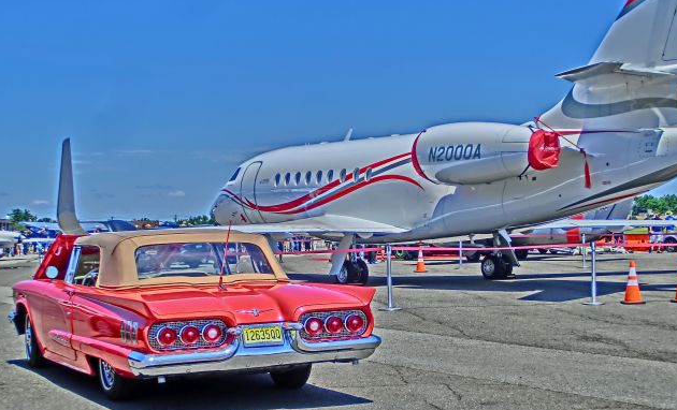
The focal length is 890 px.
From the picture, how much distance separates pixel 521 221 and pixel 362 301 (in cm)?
1298

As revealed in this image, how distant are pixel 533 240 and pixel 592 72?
62.1ft

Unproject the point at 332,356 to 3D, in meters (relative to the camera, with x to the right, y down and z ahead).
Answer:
(-0.05, 1.22, 7.18)

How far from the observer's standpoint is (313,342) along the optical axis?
7.10 metres

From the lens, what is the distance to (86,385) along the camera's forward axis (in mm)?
8308

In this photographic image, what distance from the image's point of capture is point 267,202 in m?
25.7

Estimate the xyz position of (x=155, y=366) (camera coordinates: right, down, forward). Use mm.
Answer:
(-1334, 1177, 6506)

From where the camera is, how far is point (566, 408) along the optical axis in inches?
278

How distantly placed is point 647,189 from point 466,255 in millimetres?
18513

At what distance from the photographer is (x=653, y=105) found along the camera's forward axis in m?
17.4

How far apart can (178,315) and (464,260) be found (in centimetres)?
3046

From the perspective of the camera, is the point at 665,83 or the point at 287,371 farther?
the point at 665,83

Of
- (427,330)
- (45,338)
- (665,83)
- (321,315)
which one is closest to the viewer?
(321,315)

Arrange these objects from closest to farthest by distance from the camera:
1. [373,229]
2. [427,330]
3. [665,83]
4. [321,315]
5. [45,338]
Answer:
[321,315], [45,338], [427,330], [665,83], [373,229]

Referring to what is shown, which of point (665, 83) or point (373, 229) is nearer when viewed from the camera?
point (665, 83)

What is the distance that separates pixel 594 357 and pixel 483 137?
10.3 m

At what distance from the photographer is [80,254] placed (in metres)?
8.67

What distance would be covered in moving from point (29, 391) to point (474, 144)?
13.3m

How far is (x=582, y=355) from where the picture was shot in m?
9.92

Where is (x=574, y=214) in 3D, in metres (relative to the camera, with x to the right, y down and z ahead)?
(5.18, 0.20, 19.62)

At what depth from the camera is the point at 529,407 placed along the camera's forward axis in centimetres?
713

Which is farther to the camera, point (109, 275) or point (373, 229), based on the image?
point (373, 229)

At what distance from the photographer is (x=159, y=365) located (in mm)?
6513
